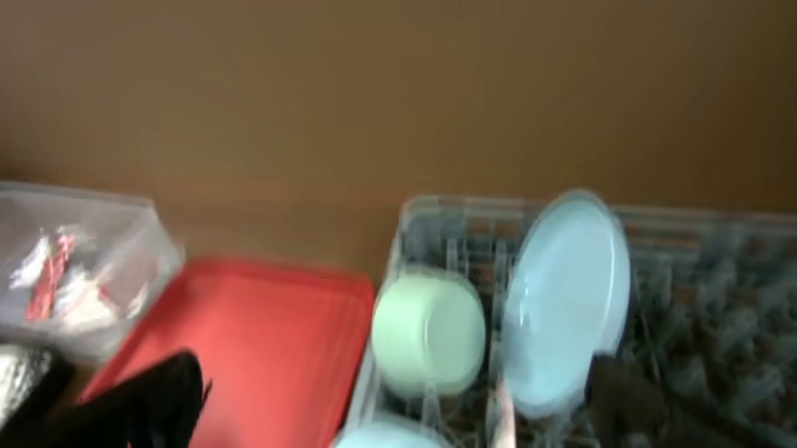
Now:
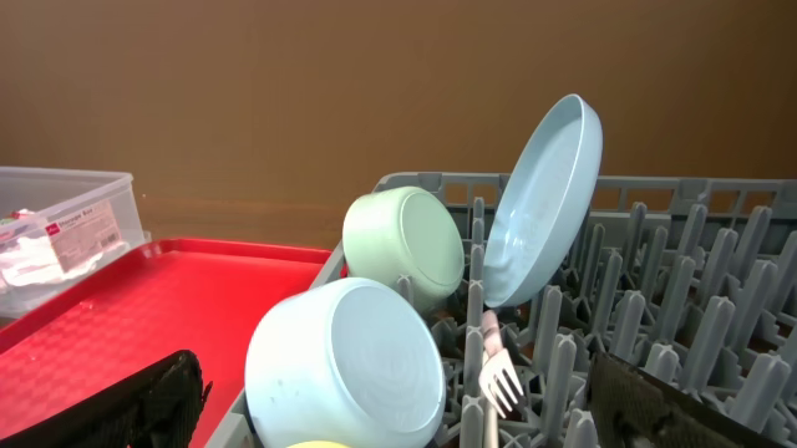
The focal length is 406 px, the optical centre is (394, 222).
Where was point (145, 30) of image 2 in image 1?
[125, 24]
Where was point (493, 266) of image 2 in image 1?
[513, 317]
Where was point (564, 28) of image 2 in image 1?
[614, 26]
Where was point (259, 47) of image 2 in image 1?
[257, 44]
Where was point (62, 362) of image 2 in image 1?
hidden
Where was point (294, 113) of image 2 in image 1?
[304, 110]
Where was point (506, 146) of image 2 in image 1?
[534, 146]
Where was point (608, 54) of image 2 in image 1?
[663, 56]
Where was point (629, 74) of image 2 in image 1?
[685, 77]
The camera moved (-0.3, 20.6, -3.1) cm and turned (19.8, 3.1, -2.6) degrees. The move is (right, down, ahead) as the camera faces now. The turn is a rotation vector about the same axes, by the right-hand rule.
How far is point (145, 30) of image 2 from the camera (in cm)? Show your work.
Match in image 1: (125, 24)
Lens distortion: small
Without the rotation = (125, 24) rotated by (-19.8, -3.1, 2.6) degrees = (128, 163)
Shift in y = 163 - 30 = 133 px
Pixels from centre = 163 - 222 = -59 px
Depth = (focal length × move down - pixels from centre × move ahead) / shift = (406 × 20.6 - (-59) × (-3.1)) / 133 = (8363.6 - 182.9) / 133 = 8180.7 / 133 = 61.5 cm
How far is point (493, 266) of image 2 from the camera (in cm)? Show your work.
Match in image 1: (513, 317)
Lens distortion: small
Without the rotation = (513, 317) rotated by (-19.8, -3.1, 2.6) degrees = (498, 488)
Shift in y = 488 - 266 = 222 px
Pixels from centre = 488 - 222 = 266 px
Depth = (focal length × move down - pixels from centre × move ahead) / shift = (406 × 20.6 - 266 × (-3.1)) / 222 = (8363.6 - (-824.6)) / 222 = 9188.2 / 222 = 41.4 cm
